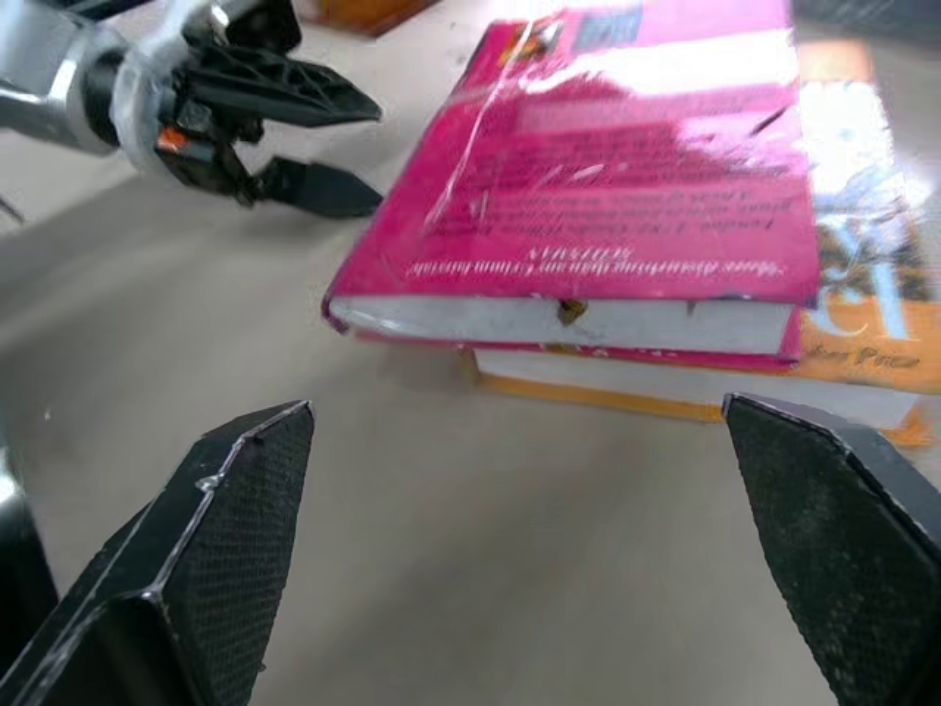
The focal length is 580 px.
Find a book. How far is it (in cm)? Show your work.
Pixel: (603, 190)
Endpoints: (411, 162), (807, 179)
Size in the image = sqrt((807 - 411)**2 + (179 - 162)**2) = 396 px
True size ~ 14.8 cm
Depth = focal length * true size / size in the image = 580 * 14.8 / 396 = 21.7 cm
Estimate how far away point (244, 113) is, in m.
0.248
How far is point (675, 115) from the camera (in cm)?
22.2
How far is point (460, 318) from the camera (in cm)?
19.9
